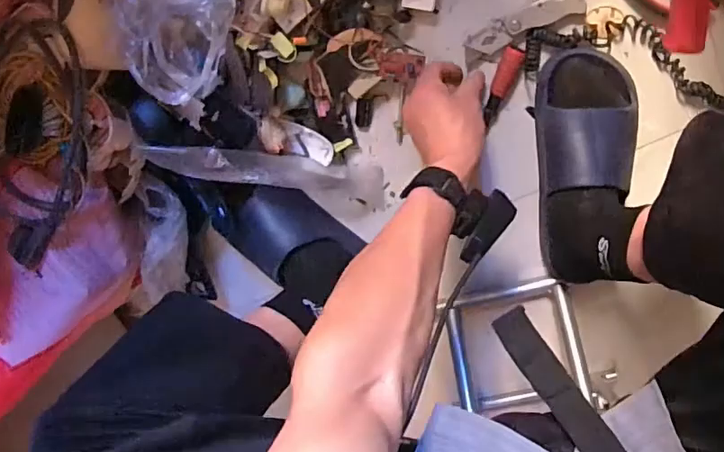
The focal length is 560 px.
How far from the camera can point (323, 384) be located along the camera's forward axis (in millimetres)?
341

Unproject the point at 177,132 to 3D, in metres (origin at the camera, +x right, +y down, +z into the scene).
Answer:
(-0.221, -0.102, 0.625)

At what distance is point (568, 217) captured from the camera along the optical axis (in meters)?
0.538

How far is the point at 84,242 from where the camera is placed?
1.891ft

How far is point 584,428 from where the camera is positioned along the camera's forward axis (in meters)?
0.371

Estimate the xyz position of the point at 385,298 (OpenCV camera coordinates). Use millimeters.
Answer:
(16, 50, 388)

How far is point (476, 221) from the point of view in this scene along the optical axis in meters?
0.468

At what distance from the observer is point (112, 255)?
606 mm

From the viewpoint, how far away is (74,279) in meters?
0.545

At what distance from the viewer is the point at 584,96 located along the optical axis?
0.524m

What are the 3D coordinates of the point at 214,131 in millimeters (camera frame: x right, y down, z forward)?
(-175, -103, 626)

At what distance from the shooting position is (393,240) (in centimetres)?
42.9

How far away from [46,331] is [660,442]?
21.23 inches
